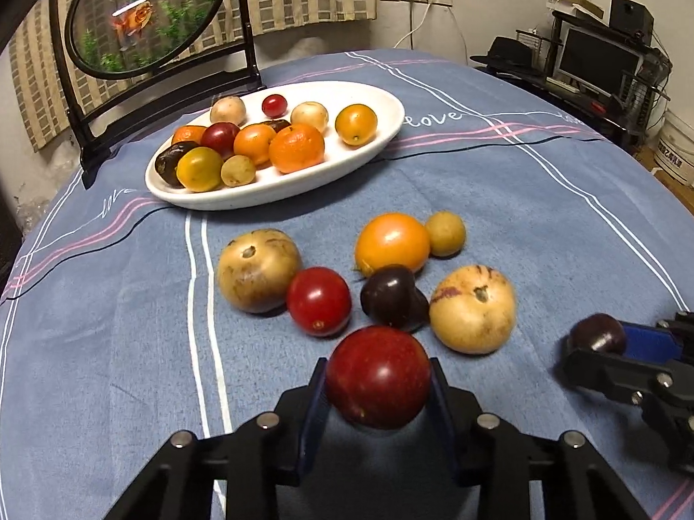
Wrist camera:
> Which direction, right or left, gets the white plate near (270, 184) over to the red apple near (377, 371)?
Right
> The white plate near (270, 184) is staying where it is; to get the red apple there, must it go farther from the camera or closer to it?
Farther
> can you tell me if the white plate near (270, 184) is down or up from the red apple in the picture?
Up
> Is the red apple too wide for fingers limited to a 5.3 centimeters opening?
No
